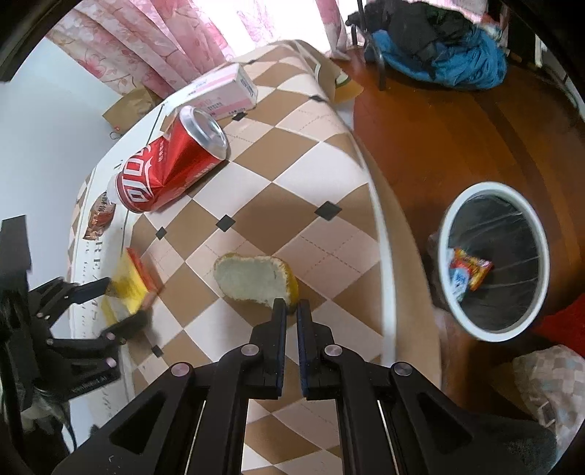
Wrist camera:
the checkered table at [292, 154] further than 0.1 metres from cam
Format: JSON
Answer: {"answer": true}
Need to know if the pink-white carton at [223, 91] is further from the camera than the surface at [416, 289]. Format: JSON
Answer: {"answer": true}
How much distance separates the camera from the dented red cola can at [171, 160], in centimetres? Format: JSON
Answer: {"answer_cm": 15.2}
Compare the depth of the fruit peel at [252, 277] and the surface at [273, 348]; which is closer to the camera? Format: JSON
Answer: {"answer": "surface at [273, 348]"}
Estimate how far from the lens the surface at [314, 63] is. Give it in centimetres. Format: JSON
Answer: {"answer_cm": 27.0}
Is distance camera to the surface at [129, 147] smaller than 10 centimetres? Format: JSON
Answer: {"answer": false}
